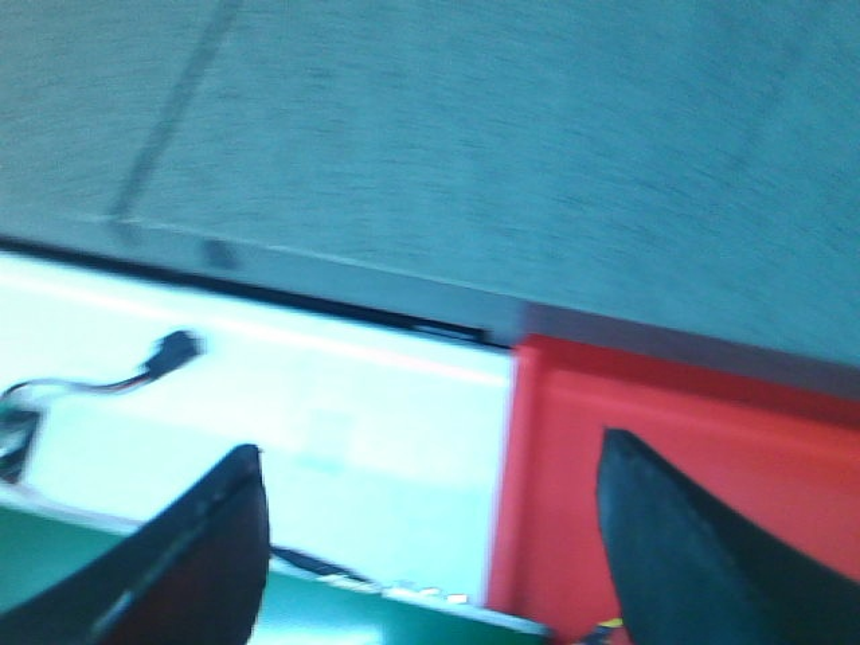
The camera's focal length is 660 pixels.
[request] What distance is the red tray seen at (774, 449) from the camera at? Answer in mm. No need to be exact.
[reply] ~421 mm
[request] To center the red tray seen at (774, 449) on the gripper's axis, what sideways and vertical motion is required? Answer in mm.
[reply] right: 219 mm, down: 160 mm
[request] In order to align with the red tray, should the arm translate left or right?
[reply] right
